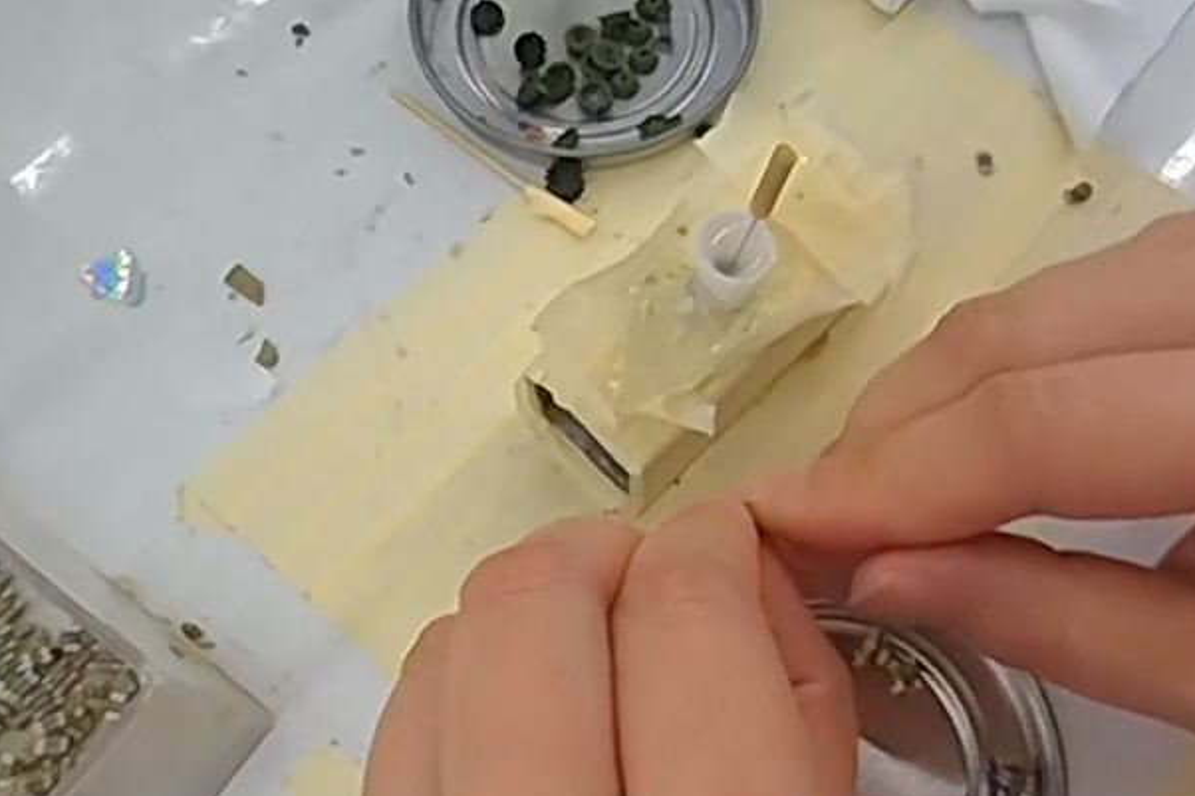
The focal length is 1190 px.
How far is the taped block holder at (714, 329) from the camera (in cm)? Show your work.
Edges: (854, 148), (563, 461)
Physical span ~ 8.4 cm
Apparent span = sqrt((854 - 563)**2 + (461 - 148)**2) = 427 px
Distance from the camera = focal length * physical span / apparent span = 1190 * 8.4 / 427 = 23.4 cm
